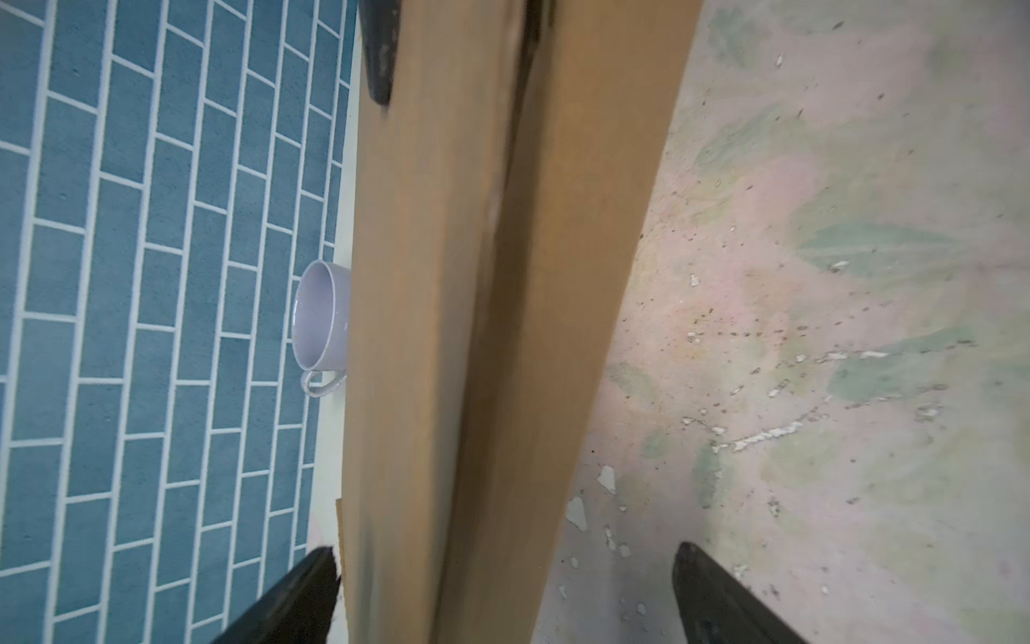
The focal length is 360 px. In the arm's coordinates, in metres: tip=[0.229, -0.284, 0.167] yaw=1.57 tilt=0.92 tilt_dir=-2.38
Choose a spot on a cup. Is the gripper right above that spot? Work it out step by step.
Cup: at (319, 305)
Going straight down, the gripper lands at: (684, 467)
Gap right in the image ≈ -0.388 m
Gap up in the image ≈ 0.147 m
Image right, in the arm's axes = (cos(yaw), sin(yaw)) = (cos(1.57), sin(1.57)) = (0.001, 1.000)
Image up, in the arm's axes = (-sin(yaw), cos(yaw)) = (-1.000, 0.001)
Move = gap right * image right + gap up * image up = -0.388 * (0.001, 1.000) + 0.147 * (-1.000, 0.001) = (-0.147, -0.388) m
Target = tip + move = (0.229, -0.284) + (-0.147, -0.388) = (0.082, -0.672) m
Length of the move = sqrt((-0.147)^2 + (-0.388)^2) = 0.415 m
Lined up (within 0.02 m)? 0.415 >= 0.02, so no
